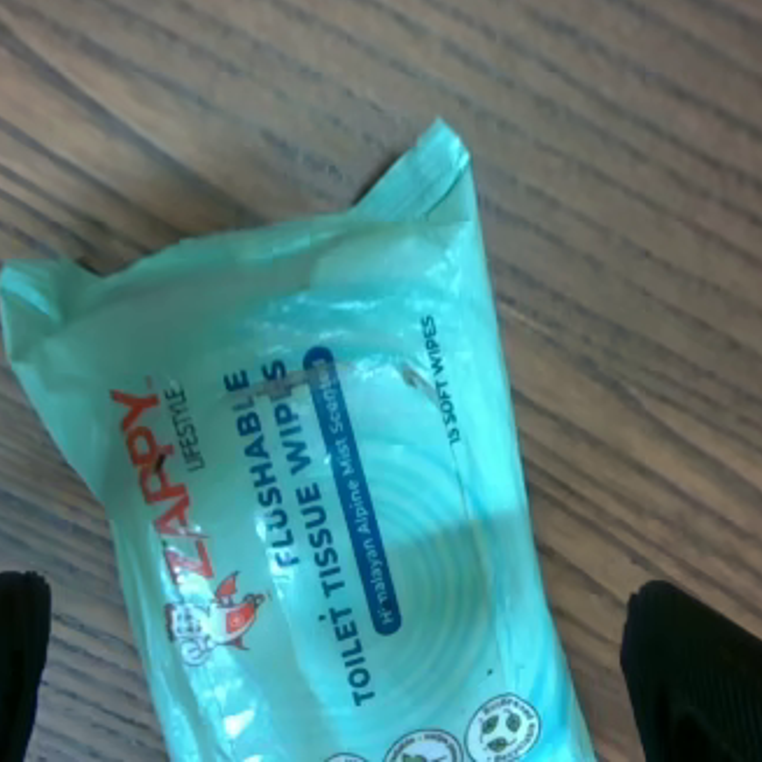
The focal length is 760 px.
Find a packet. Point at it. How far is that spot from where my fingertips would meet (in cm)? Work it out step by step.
Where the fingertips would meet: pixel (339, 616), depth ≈ 9.5 cm
Packet: pixel (262, 376), depth ≈ 11.5 cm
Forward = object depth - fingertip depth = 11.5 - 9.5 = 2.0 cm
Right of the fingertips ≈ -1.2 cm
Down from the fingertips ≈ -2.9 cm
Distance = √(forward² + right² + down²) = √(2.0² + (-1.2)² + (-2.9)²) = 3.7 cm
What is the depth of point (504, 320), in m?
0.147
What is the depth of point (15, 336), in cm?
11.0
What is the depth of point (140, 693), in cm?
13.9
